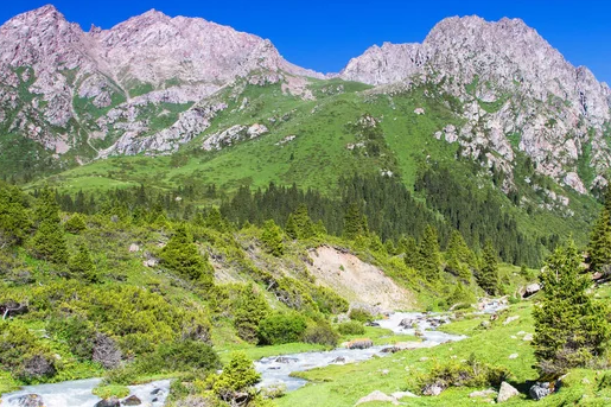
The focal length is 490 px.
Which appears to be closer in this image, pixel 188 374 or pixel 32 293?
pixel 188 374

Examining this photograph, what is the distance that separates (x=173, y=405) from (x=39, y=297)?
67.9ft

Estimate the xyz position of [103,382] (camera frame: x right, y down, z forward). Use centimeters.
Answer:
(-1319, 1175, 3231)

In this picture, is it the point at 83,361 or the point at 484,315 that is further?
the point at 484,315

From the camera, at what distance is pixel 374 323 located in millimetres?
69312

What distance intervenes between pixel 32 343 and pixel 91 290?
31.9 ft

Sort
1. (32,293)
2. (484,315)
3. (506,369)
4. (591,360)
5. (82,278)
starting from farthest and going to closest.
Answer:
(484,315) > (82,278) > (32,293) > (506,369) > (591,360)

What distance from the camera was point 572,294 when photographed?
24.4m

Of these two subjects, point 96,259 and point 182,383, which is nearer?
point 182,383

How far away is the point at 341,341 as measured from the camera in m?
55.2

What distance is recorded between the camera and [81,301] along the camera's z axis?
4050cm

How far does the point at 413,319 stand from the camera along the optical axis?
71485 millimetres

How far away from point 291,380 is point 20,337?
1841cm

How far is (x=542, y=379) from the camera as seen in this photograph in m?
23.2

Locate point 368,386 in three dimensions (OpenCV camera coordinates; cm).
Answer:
(376, 1091, 2891)

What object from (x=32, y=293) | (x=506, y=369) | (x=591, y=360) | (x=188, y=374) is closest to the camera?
(x=591, y=360)

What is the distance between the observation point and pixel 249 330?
50.9 meters

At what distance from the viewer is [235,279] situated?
65634 millimetres

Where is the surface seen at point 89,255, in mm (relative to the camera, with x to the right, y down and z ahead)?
(-22738, 5524, 52174)

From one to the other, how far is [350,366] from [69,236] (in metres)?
37.0

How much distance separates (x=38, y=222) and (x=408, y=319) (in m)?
49.1

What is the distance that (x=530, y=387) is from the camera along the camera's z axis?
73.3 ft

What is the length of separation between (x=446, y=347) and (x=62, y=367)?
2756 cm
